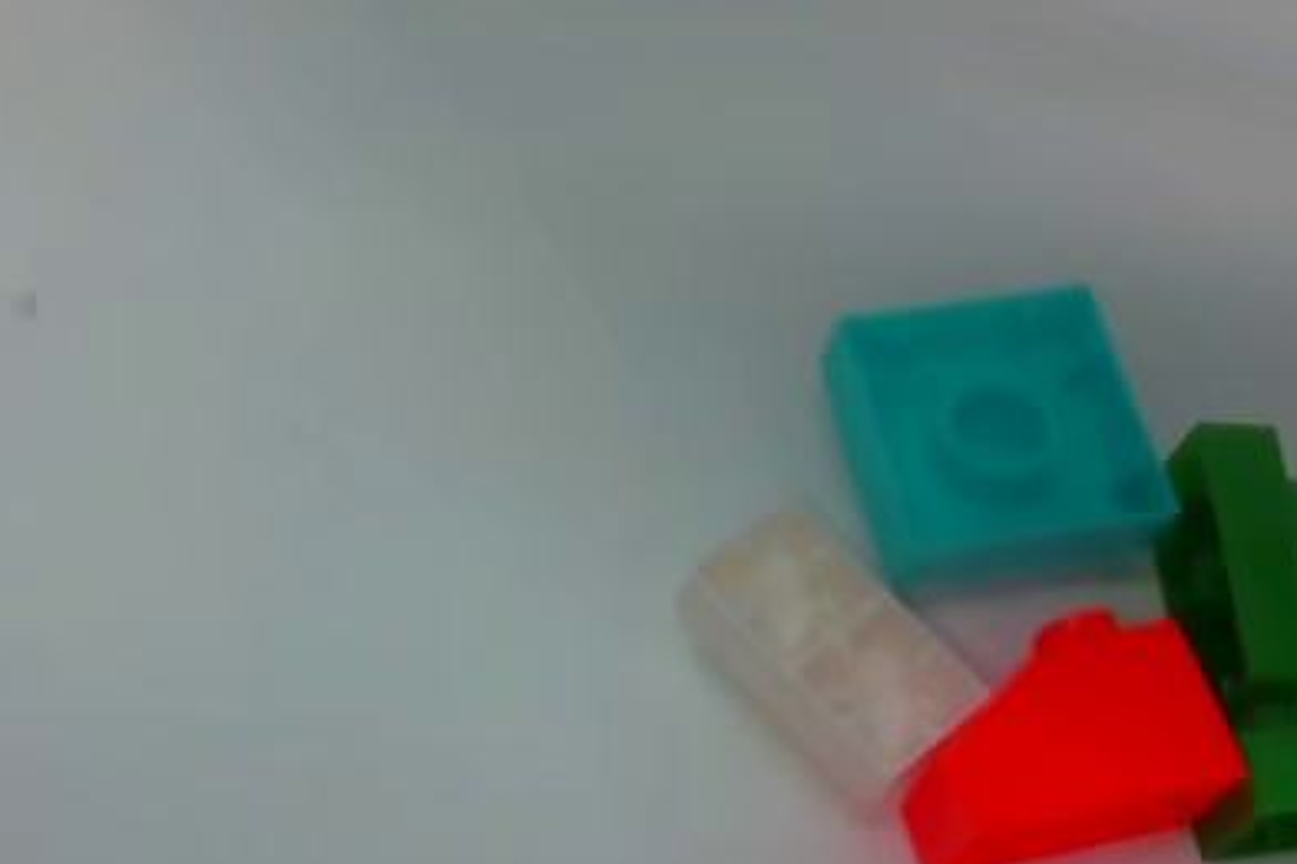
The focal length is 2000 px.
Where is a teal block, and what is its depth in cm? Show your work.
Position in the image: (987, 435)
Endpoints: (847, 463), (1141, 416)
Size in pixels = sqrt((1141 - 847)**2 + (463 - 416)**2) = 298 px
True size ~ 3.4 cm
Distance = focal length * true size / size in pixels = 2000 * 3.4 / 298 = 22.8 cm
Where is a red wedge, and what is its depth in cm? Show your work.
Position in the image: (1070, 739)
Endpoints: (915, 768), (1219, 702)
Size in pixels = sqrt((1219 - 915)**2 + (768 - 702)**2) = 311 px
True size ~ 3.3 cm
Distance = focal length * true size / size in pixels = 2000 * 3.3 / 311 = 21.2 cm
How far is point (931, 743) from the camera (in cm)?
21.3
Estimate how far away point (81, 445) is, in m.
0.235
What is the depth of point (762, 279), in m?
0.252
